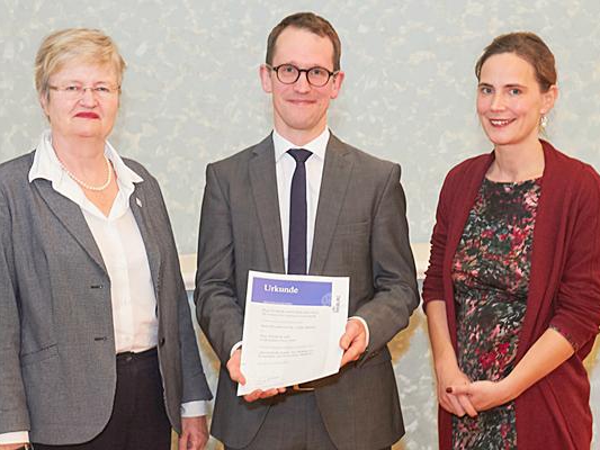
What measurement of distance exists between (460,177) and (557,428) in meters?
0.72

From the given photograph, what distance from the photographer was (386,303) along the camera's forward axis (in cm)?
249

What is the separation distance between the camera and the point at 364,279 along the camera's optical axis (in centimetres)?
254

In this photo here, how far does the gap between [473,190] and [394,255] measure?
0.94ft

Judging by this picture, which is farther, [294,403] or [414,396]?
[414,396]

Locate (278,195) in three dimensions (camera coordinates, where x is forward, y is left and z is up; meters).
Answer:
(2.55, 0.06, 0.08)

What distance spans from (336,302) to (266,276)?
0.59 ft

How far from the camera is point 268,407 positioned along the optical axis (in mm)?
2494

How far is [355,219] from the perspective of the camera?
2506 millimetres

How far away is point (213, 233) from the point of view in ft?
8.38

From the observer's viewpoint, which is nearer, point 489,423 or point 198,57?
point 489,423

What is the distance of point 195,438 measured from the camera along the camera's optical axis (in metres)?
2.66

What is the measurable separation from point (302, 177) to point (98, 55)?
0.60 m

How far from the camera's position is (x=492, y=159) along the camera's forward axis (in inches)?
104

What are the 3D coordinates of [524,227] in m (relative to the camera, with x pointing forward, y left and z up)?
(2.49, -0.57, -0.01)

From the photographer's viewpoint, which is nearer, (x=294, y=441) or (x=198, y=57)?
(x=294, y=441)

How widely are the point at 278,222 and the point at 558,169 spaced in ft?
2.39

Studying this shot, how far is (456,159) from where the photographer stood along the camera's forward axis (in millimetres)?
3949

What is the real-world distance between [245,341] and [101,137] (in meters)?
0.64

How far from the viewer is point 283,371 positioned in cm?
232

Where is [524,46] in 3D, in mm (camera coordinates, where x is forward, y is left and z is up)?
(2490, -573, 457)
